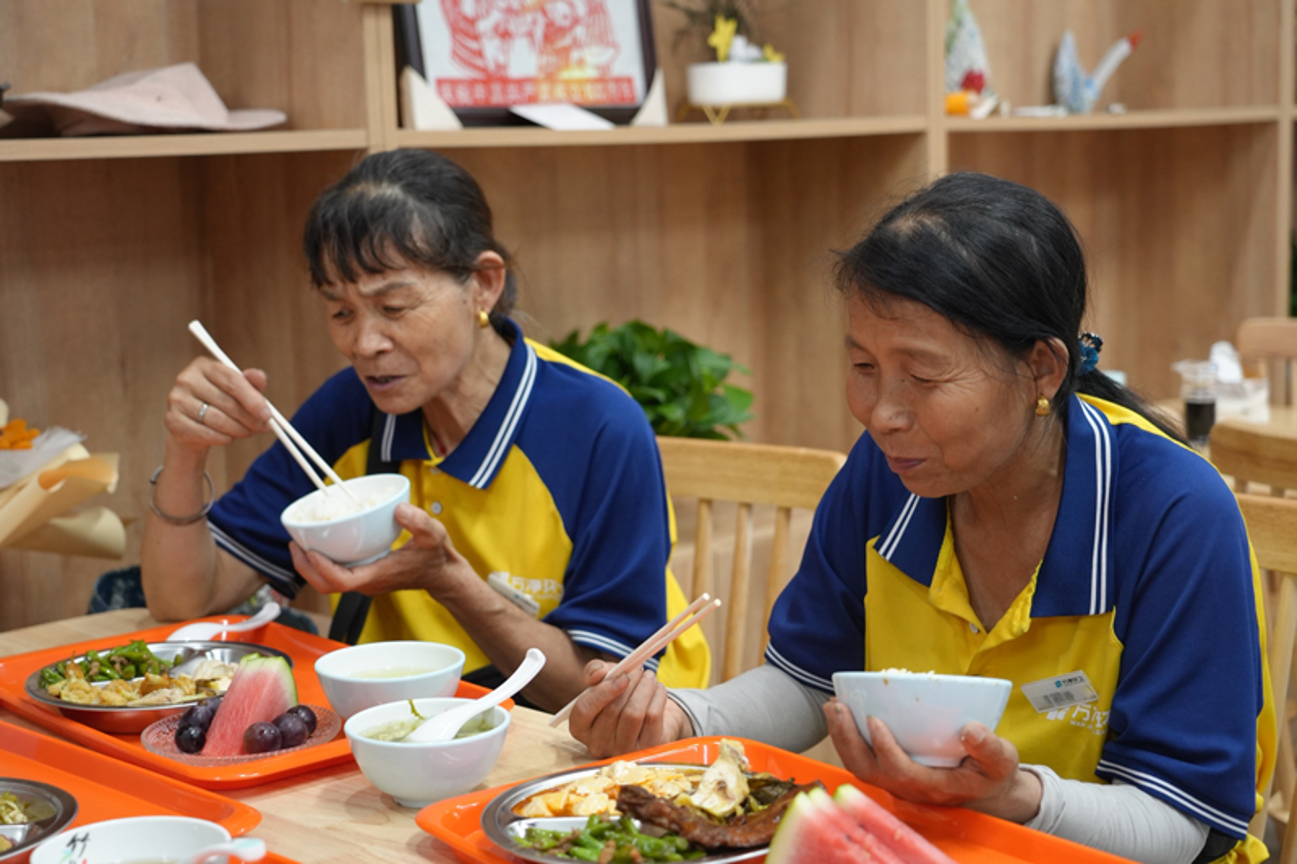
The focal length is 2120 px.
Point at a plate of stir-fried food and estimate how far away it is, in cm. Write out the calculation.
Position in the image: (136, 680)
Edges: (29, 696), (286, 657)
Span in pixels = sqrt((286 - 29)^2 + (696 - 657)^2) = 260 px
True span ≈ 19.1 cm
Distance from the camera = focal length * true span / span in pixels = 2120 * 19.1 / 260 = 155.7 cm
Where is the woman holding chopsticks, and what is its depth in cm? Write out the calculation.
Position in the image: (462, 451)
Edges: (307, 256), (701, 684)
Span in pixels = sqrt((701 - 307)^2 + (684 - 256)^2) = 582 px
True span ≈ 49.4 cm
Distance from the camera = focal length * true span / span in pixels = 2120 * 49.4 / 582 = 179.9 cm
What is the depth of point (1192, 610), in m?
1.380
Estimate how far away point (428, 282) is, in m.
1.769
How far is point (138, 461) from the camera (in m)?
2.322
